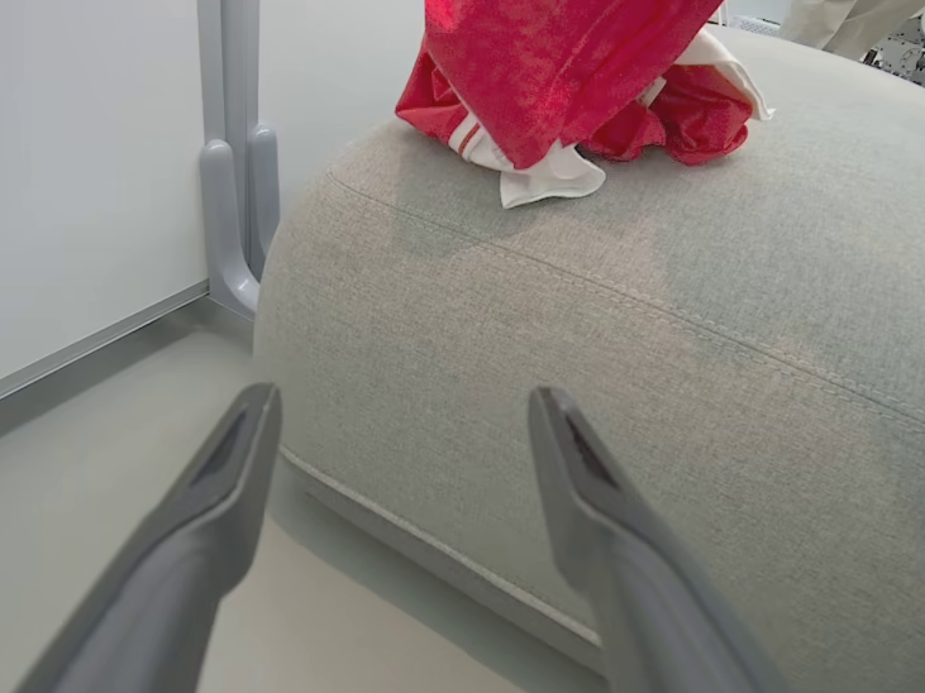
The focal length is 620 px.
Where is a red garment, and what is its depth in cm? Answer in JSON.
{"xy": [575, 24], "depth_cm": 28.6}
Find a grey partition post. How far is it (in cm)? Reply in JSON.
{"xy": [227, 191], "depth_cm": 66.8}
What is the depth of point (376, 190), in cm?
38.2
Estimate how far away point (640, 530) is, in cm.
7.9
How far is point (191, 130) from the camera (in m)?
0.613
